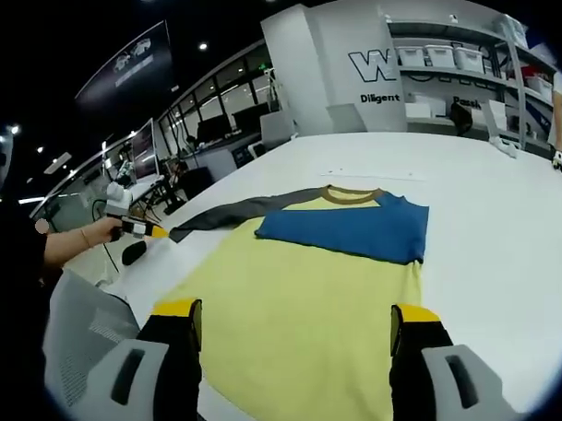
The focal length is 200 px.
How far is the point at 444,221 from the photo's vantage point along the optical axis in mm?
249

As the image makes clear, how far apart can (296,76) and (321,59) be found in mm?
424

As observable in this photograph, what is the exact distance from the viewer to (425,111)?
135.1 cm

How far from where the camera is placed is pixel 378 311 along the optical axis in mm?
175

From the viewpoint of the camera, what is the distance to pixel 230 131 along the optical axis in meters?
2.900

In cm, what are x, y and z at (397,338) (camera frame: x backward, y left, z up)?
(-6.4, -5.4, -6.0)

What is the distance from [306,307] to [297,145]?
92.5 centimetres

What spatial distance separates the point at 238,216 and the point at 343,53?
8.850 feet

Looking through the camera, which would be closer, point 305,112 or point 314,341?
point 314,341

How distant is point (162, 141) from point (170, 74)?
2519 millimetres

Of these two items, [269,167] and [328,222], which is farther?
[269,167]

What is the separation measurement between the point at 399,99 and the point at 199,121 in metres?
4.459

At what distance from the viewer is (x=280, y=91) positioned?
2283 millimetres

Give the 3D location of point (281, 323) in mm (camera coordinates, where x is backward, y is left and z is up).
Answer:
(-200, 0, -132)

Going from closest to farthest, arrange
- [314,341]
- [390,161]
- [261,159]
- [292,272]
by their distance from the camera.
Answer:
[314,341]
[292,272]
[390,161]
[261,159]

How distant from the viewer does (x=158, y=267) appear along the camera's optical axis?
1.204ft

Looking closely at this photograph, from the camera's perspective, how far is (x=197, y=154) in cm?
248.2

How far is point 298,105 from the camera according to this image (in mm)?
2353

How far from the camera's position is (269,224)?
1.253 feet

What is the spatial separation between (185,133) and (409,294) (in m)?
5.954

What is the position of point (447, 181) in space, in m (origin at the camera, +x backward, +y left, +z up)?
(-0.343, -0.401, 0.074)

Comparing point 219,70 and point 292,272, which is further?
point 219,70

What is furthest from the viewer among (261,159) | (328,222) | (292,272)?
(261,159)
